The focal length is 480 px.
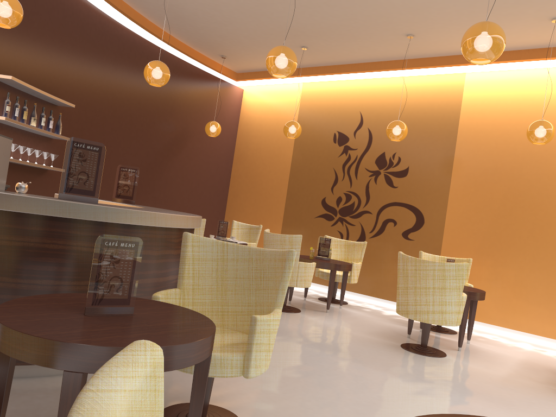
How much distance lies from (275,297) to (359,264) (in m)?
4.88

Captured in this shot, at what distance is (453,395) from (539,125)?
11.3 feet

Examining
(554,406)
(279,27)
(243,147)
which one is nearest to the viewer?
(554,406)

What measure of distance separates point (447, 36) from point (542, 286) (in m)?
3.70

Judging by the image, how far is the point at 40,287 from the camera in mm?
2908

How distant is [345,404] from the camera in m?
3.26

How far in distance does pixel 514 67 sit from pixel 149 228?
612 cm

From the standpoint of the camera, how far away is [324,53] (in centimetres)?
800

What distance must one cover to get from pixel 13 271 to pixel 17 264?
46 mm

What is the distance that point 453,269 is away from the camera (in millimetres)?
4806

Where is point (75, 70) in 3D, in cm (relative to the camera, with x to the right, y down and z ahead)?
(-280, -191, 668)

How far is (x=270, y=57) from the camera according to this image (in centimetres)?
441

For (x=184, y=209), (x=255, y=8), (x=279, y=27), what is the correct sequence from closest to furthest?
(x=255, y=8)
(x=279, y=27)
(x=184, y=209)

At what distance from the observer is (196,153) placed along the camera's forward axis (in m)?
9.39

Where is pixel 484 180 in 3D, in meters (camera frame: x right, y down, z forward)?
(3.11, -0.42, 7.26)

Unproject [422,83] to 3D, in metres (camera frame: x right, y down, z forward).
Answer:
(2.40, -2.07, 7.98)

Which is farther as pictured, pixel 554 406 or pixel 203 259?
pixel 554 406

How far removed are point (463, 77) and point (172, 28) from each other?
4.75 metres

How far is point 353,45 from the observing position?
7461mm

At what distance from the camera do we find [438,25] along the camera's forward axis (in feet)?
20.8

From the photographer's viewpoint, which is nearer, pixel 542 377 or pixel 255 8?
pixel 542 377

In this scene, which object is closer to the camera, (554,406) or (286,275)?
(286,275)

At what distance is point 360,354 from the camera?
15.2 ft
